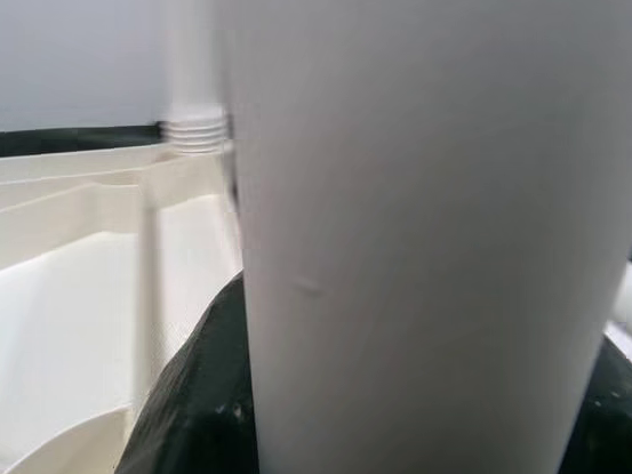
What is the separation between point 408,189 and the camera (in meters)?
0.046

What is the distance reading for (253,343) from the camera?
60 mm

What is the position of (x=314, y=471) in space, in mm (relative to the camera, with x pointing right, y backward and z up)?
(0, -58, -29)

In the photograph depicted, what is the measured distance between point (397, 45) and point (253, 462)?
0.170 ft

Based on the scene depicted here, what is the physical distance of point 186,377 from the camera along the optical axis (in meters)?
0.060

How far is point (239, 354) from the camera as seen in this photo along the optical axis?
0.063m

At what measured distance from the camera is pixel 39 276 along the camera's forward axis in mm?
256

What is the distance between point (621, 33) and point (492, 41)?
0.050 feet

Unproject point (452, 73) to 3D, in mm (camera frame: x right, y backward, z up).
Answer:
(13, -41, 15)

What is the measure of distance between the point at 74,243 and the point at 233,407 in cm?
27.0

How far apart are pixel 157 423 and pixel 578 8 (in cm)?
6.4

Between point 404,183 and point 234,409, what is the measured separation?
0.112 feet

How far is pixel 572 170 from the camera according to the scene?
4.7 cm

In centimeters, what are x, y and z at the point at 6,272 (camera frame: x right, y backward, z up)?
(-17.2, -26.2, -2.0)

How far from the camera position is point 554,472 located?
0.062m

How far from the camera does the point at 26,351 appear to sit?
20.3 centimetres

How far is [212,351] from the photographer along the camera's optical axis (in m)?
0.063
